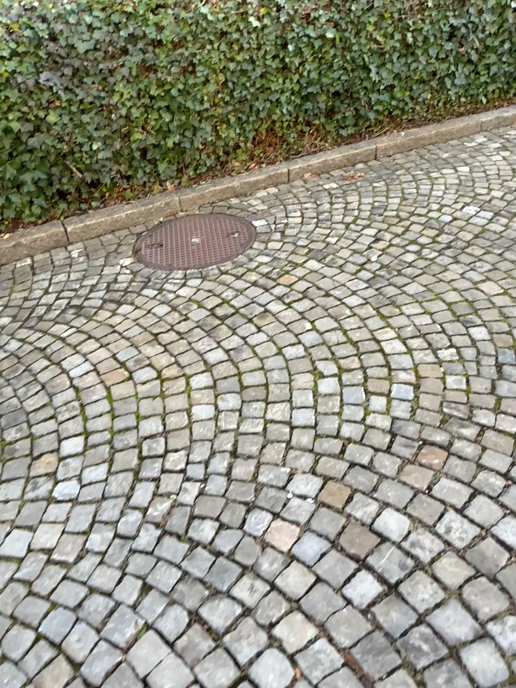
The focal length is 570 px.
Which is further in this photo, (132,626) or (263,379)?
(263,379)

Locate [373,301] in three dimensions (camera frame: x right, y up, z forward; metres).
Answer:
(0.57, 0.17, 2.78)

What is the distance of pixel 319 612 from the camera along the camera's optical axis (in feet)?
5.02

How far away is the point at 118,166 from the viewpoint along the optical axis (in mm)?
3770

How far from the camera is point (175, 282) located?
10.1 ft

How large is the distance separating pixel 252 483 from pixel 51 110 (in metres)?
2.67

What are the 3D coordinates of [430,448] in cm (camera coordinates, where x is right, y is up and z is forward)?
(60, -39, 197)

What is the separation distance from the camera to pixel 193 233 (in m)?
3.55

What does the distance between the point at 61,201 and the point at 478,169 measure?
2838 millimetres

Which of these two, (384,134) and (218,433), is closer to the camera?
(218,433)

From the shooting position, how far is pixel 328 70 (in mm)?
4070

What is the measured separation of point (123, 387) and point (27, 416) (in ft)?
1.34

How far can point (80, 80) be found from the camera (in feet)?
11.2

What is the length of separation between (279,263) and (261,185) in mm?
1097

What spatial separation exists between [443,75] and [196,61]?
6.66 feet

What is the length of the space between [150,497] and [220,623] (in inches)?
20.1

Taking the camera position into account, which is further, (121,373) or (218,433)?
(121,373)

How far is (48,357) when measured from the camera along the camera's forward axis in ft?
8.69

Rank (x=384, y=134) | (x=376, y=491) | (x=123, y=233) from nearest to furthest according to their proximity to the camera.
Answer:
(x=376, y=491), (x=123, y=233), (x=384, y=134)

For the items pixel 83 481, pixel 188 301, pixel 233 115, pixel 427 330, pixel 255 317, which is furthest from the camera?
pixel 233 115

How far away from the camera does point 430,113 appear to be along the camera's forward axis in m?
4.62

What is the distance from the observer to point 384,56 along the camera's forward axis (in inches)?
167

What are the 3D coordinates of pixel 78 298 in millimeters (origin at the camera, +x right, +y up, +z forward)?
(-963, 206, 3059)
